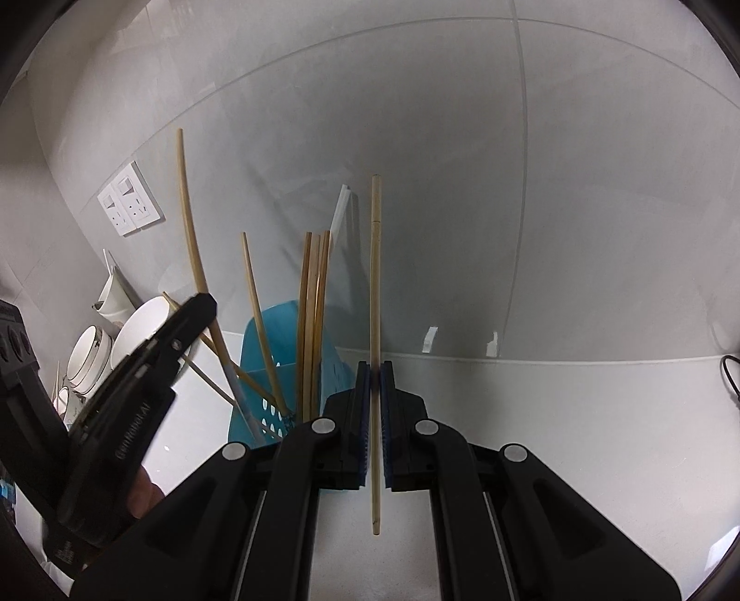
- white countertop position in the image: (578, 416)
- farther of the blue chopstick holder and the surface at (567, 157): blue chopstick holder
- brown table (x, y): can't see any brown table
